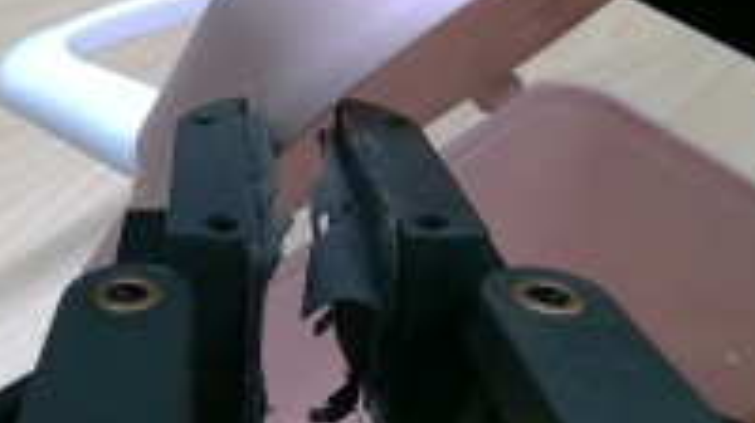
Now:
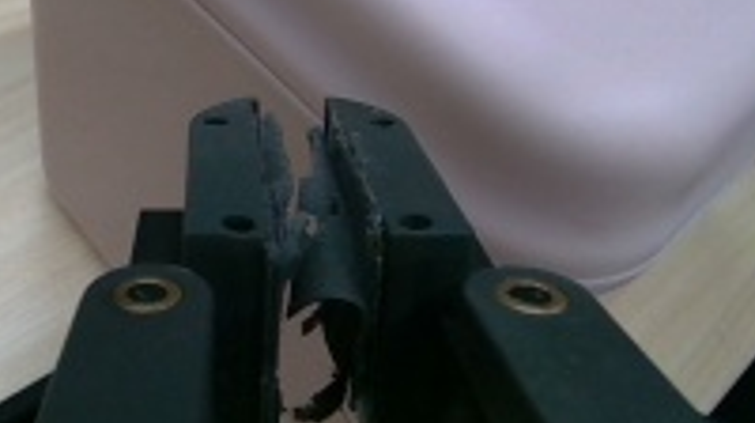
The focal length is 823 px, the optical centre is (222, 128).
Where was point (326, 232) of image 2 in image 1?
on the gripper
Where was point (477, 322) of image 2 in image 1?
on the gripper
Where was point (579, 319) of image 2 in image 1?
on the gripper
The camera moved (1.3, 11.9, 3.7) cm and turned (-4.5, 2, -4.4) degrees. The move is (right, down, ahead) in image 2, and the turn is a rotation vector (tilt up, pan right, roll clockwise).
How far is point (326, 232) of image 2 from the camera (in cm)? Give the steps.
Match in image 1: it moves with the camera, so can't triangulate
Depth by eye ≈ 8.8 cm
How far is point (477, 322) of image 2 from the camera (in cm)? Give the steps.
Match in image 1: it moves with the camera, so can't triangulate
Depth by eye ≈ 6.8 cm
